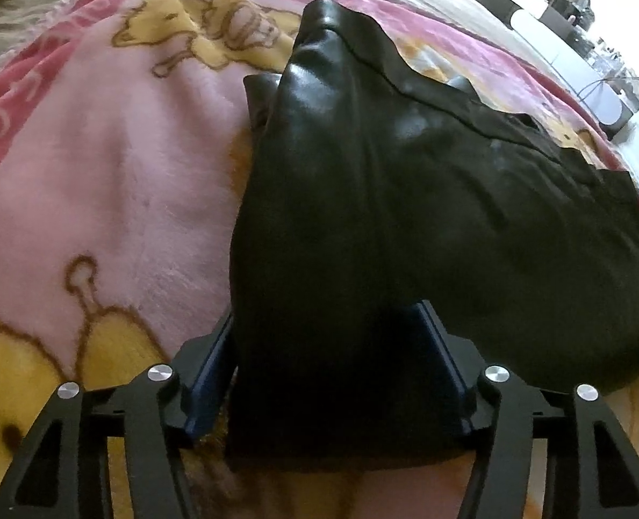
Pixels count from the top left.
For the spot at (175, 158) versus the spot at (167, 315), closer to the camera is the spot at (167, 315).
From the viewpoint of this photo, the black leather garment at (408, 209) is fourteen centimetres away.
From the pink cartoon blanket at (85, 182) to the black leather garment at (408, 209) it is sixteen centimetres.
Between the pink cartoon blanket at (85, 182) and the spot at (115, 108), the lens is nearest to the pink cartoon blanket at (85, 182).
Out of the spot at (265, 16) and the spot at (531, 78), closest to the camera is the spot at (265, 16).
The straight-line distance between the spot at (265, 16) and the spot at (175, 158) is twenty-three centimetres.
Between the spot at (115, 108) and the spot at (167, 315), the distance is fourteen centimetres.
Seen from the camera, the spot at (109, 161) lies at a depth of fifteen centimetres.
